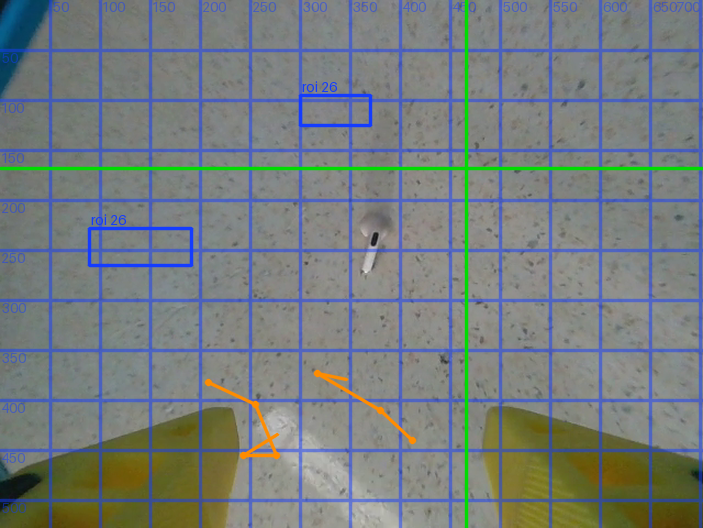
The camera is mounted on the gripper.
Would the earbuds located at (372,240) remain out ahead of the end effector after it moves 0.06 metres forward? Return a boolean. True
